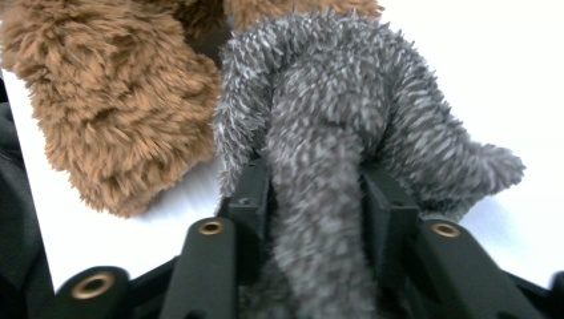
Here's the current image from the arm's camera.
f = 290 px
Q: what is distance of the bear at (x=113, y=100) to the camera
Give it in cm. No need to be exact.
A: 14 cm, roughly.
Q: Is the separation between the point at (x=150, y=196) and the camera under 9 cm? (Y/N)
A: N
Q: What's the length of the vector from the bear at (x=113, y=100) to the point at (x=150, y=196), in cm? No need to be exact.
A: About 5 cm, straight-line.
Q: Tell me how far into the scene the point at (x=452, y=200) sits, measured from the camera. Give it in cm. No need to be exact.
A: Somewhere near 9 cm.
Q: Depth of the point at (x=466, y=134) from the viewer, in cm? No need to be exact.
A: Its depth is about 9 cm.
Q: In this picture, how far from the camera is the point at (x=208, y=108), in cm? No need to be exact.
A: Close to 15 cm.
